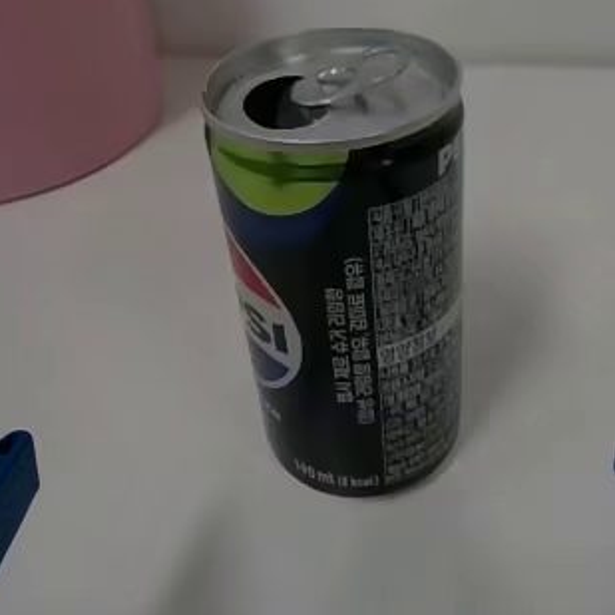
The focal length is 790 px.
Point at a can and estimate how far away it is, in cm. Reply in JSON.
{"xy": [341, 190], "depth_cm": 14.0}
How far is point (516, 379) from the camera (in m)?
0.220
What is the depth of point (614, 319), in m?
0.236
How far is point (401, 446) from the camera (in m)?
0.184
